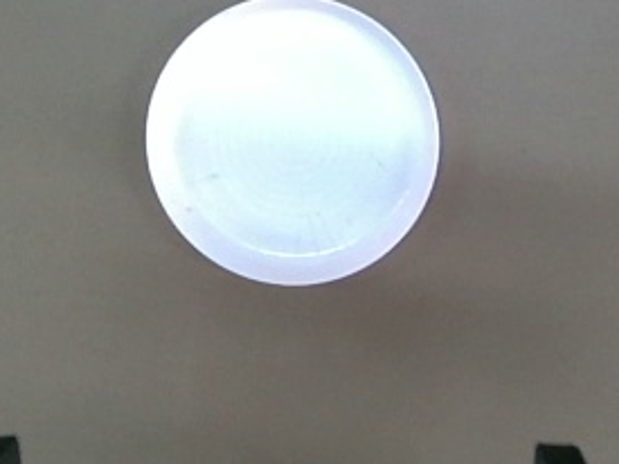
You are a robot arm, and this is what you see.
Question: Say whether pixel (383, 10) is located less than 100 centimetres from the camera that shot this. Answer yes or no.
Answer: yes

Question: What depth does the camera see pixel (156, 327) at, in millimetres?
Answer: approximately 603 millimetres

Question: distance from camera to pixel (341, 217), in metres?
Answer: approximately 0.568 metres

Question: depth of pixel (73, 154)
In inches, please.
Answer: approximately 22.8 inches

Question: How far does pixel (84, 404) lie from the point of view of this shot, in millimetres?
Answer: approximately 621 millimetres

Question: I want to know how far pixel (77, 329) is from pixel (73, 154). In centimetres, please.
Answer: approximately 12.1 centimetres

